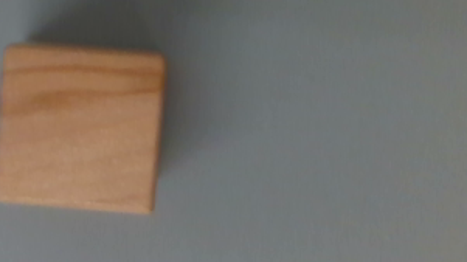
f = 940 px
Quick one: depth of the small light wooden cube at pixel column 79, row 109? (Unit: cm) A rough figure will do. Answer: 26 cm
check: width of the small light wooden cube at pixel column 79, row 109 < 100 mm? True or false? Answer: true
